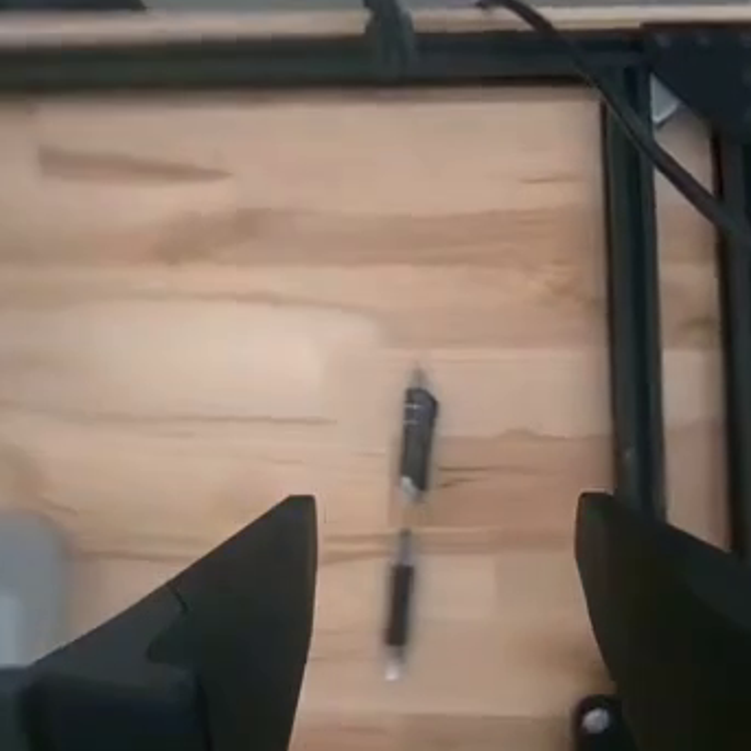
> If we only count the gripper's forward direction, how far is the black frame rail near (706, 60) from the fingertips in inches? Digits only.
11.0
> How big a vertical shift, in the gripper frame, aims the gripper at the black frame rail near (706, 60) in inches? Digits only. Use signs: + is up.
3.5
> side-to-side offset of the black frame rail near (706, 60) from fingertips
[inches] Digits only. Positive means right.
5.8
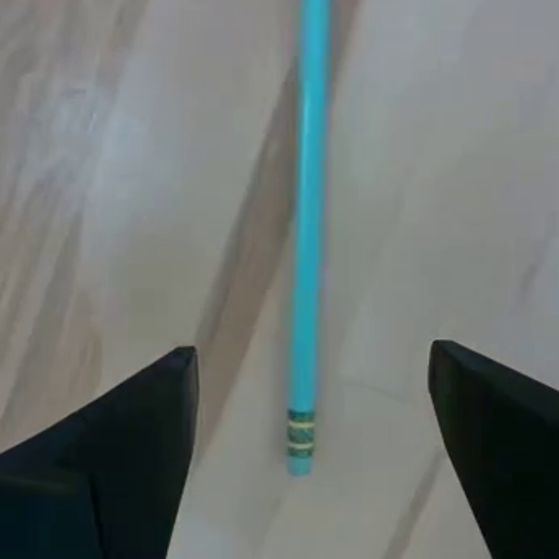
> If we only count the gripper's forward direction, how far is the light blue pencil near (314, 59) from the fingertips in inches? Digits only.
2.4
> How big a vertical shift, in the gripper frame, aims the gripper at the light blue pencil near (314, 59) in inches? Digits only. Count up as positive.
2.4
